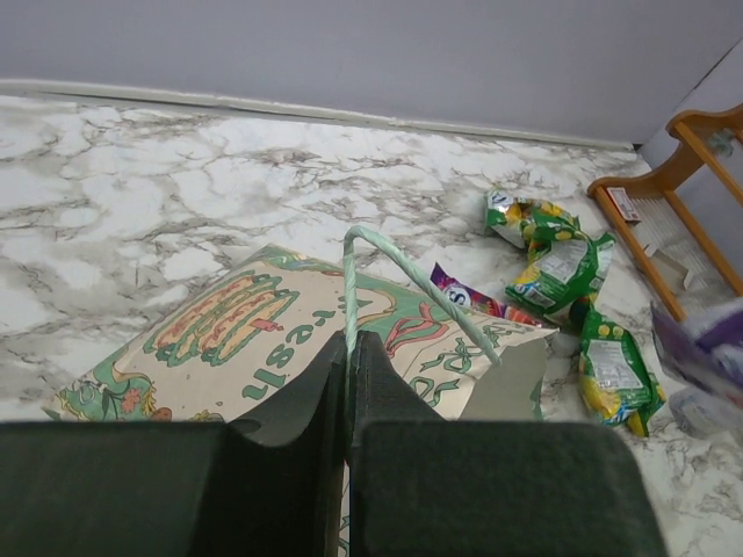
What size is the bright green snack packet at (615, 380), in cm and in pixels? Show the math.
Real size ≈ 14.5 cm
Endpoints: (584, 325), (646, 435)
Size in pixels = √((646 − 584)² + (435 − 325)²) = 126 px
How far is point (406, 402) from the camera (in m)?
0.086
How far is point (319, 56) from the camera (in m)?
0.626
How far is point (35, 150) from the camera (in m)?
0.501
